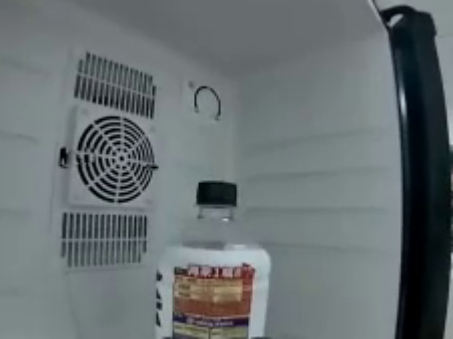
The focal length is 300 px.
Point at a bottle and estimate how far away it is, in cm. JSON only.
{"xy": [211, 279], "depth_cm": 18.2}
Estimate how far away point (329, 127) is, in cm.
31.1
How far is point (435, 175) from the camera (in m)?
0.255
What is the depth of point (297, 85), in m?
0.339
